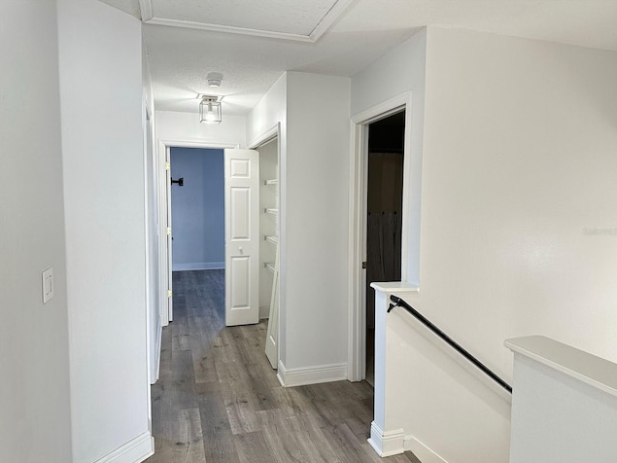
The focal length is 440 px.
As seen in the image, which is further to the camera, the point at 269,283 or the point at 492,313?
the point at 269,283

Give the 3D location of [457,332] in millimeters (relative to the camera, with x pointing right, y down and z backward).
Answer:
(870, 588, -2571)

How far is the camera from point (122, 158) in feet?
7.17

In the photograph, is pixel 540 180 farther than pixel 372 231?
No

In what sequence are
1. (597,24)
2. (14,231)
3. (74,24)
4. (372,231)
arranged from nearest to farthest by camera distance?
(14,231) < (74,24) < (597,24) < (372,231)

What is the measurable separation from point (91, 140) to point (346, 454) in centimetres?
213

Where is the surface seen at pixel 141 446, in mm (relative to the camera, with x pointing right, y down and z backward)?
(-904, 1164, -2380)

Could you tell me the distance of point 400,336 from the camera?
250cm

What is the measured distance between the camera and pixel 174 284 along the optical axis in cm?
720

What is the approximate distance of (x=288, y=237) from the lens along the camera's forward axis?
3.28 meters

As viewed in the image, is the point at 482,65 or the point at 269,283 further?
the point at 269,283

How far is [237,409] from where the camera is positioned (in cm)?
299

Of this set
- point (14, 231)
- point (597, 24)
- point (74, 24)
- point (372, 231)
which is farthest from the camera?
point (372, 231)

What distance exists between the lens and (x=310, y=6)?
2.12m

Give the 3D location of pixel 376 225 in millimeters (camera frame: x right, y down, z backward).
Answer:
(787, -73, -5081)

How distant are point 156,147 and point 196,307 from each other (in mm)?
2128

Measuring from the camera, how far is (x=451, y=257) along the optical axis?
2.53 m

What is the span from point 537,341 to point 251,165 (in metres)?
3.79

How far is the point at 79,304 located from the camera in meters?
2.07

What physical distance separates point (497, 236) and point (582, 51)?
4.24ft

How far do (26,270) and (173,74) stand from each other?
7.46 ft

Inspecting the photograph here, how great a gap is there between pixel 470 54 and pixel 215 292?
511cm

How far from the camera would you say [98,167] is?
209cm
